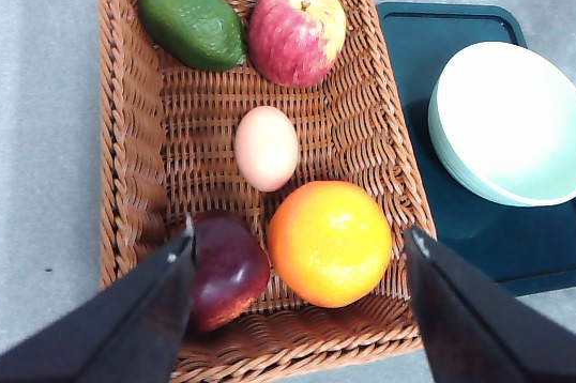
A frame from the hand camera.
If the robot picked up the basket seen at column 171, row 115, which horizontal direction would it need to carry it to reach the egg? right
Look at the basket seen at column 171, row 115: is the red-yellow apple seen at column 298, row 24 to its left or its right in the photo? right
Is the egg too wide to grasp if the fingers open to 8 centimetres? no
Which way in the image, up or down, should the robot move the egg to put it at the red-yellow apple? up
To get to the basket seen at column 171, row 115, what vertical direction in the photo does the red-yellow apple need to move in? down
